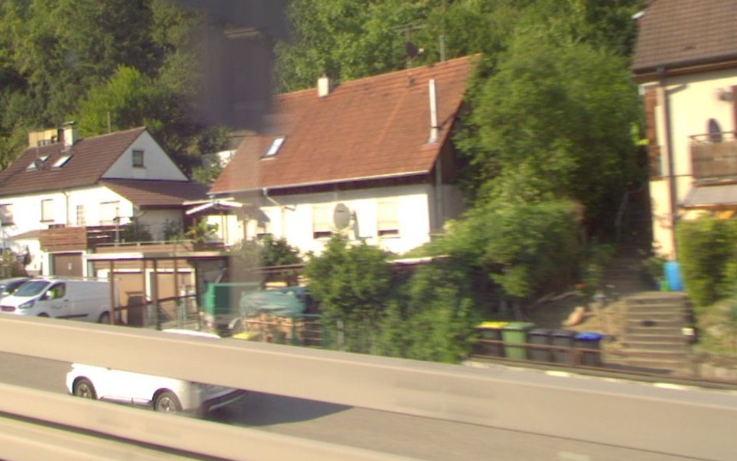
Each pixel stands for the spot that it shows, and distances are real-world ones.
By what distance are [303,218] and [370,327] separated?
11613 millimetres

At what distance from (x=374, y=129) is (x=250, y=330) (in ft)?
34.6

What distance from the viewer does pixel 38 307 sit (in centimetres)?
2818

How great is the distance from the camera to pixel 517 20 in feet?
157

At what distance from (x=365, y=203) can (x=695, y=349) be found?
44.7 feet

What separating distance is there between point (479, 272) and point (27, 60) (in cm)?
6608

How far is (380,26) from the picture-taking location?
40.5m

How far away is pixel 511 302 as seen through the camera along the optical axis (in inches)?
937

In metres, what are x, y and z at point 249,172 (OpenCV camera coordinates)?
(-0.51, -0.24, 3.25)

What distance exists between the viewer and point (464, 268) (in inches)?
815

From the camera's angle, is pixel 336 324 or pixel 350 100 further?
pixel 350 100

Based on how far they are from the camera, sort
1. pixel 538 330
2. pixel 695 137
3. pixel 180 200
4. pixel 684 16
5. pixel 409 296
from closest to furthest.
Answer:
pixel 538 330 → pixel 409 296 → pixel 695 137 → pixel 684 16 → pixel 180 200

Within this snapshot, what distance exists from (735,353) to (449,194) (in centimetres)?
1278

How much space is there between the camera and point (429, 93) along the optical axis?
98.0 feet

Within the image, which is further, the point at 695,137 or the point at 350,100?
the point at 350,100

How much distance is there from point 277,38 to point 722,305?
17.5 meters

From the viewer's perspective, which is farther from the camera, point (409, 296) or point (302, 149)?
point (302, 149)

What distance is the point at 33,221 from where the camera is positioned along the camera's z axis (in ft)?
134

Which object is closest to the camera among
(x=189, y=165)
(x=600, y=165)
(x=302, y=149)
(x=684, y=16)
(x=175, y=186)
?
(x=684, y=16)

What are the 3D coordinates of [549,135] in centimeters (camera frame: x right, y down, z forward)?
(547, -287, 2500)

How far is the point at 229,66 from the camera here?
3.20 meters

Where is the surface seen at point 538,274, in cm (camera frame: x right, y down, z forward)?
(428, 105, 2102)

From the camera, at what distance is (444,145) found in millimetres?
28642
